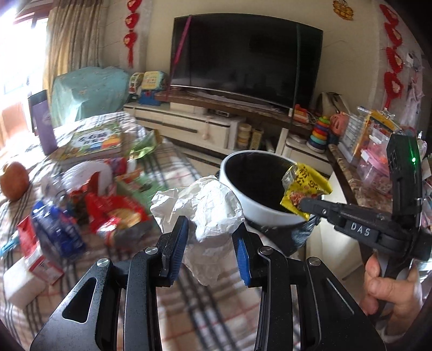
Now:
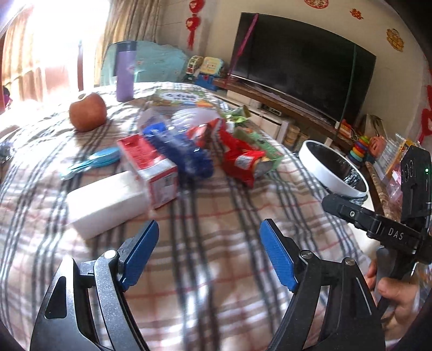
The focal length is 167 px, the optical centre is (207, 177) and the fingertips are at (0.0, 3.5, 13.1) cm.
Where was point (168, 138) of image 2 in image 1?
[42, 220]
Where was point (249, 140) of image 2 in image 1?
[127, 193]
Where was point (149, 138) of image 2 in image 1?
[33, 220]
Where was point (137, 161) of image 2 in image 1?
[24, 248]
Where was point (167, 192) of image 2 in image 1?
[52, 273]
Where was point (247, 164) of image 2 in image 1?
[104, 238]
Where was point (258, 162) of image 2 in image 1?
[116, 233]
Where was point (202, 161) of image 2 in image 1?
[66, 241]
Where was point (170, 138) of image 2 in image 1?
[42, 220]
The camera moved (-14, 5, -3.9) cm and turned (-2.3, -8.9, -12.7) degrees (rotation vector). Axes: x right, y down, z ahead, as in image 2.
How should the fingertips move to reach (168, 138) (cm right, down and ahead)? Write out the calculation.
Match in image 1: (42, 220)
Lens distortion: too large to triangulate
Depth by eye: about 19.0 cm
Right of the camera: about -4.7 cm
Down from the camera: about -4.6 cm
Offset = (right, down, depth) - fingertips = (-4.7, -4.6, 19.0) - (0.0, 3.5, 13.1) = (-4.7, -8.1, 5.9) cm
If I closed now, would that point be between the fingertips? no
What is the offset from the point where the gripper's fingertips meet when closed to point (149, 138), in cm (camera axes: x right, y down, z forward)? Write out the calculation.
Match in image 1: (33, 220)
Lens distortion: too large to triangulate
Depth by eye: about 19.4 cm
Right of the camera: about -7.2 cm
Down from the camera: about -4.9 cm
Offset = (right, down, depth) - fingertips = (-7.2, -4.9, 19.4) - (0.0, 3.5, 13.1) = (-7.2, -8.4, 6.3) cm
If I closed now, would that point be between the fingertips? no
